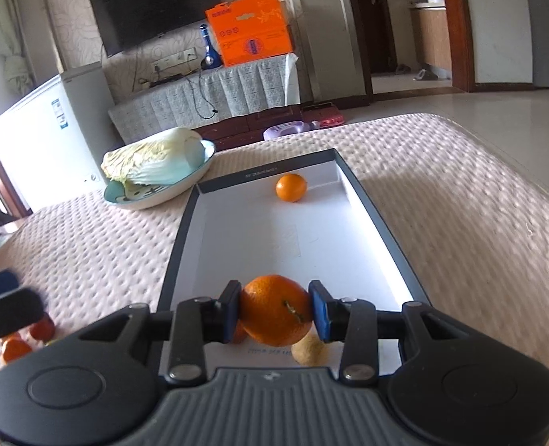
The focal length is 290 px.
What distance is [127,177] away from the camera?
0.43m

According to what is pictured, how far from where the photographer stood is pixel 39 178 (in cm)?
158.1

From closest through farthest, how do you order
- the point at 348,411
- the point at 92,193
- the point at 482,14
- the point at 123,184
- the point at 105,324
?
the point at 348,411, the point at 105,324, the point at 123,184, the point at 92,193, the point at 482,14

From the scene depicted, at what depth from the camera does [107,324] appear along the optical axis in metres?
0.07

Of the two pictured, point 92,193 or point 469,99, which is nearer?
point 92,193

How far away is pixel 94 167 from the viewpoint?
159.6cm

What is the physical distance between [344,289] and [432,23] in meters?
3.19

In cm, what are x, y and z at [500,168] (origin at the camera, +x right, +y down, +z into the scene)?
(28.3, -6.6, 28.6)

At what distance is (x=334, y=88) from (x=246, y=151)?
1.74 m

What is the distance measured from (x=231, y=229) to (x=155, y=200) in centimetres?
14.5

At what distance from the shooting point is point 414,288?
6.49 inches

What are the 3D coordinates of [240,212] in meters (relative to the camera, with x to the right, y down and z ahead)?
(-0.039, -0.013, 0.336)

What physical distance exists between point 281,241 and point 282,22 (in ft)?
4.92

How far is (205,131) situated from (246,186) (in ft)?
4.96

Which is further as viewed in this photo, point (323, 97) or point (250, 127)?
point (323, 97)

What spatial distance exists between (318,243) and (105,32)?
7.416 ft

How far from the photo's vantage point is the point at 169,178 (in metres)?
0.42

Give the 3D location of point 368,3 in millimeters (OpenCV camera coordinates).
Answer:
(1033, -2374, 2437)

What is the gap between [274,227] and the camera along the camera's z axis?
303 mm

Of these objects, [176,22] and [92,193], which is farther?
[176,22]

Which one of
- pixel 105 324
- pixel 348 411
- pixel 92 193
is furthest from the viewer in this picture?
pixel 92 193

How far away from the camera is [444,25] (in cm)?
196.6

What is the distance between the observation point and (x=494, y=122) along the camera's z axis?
4.810 feet
